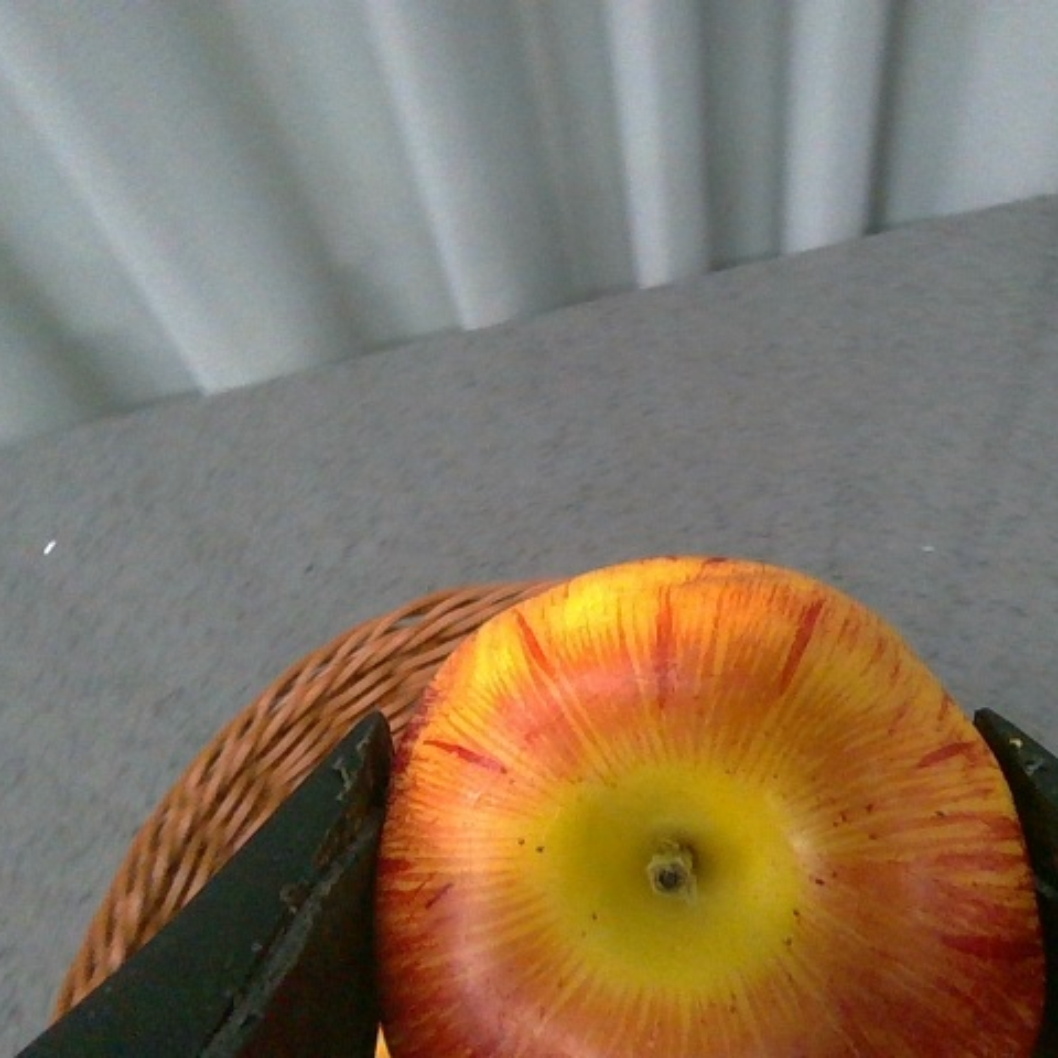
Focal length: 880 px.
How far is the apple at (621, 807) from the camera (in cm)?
8.1
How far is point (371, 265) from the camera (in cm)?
47.6
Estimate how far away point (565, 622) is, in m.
0.09
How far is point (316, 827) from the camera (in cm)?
7.4
